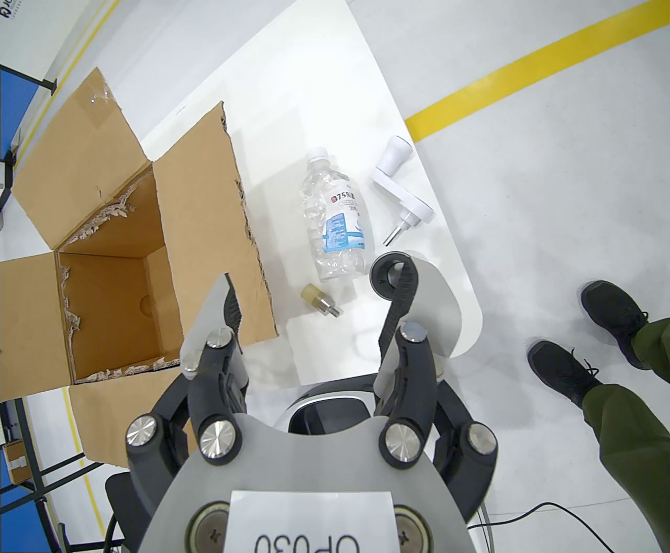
**Question:** From this vantage point, how far off is point <199, 246> (mm)? Leave out the unit.
**Answer:** 249

**Question:** How far back from the lens is point <51, 191> (mm)? Leave out the unit.
**Answer:** 342

**Question:** Which lies at the greater depth: point <502, 141> or point <69, 66>?
**Answer:** point <69, 66>

